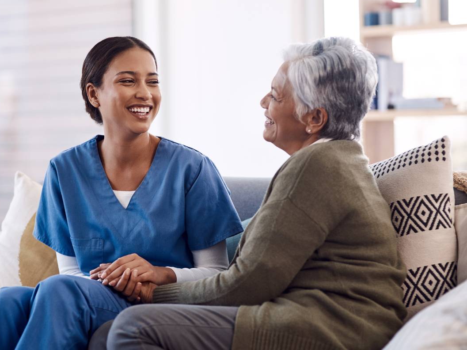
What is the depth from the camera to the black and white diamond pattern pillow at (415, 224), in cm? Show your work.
Edges: (409, 150), (445, 293)
Actual span across the view ≈ 31.7 cm
Apparent span = √((445 − 409)² + (293 − 150)²) = 147 px
Focal length ≈ 1290 px
Depth = focal length × actual span / apparent span = 1290 × 31.7 / 147 = 278.2 cm
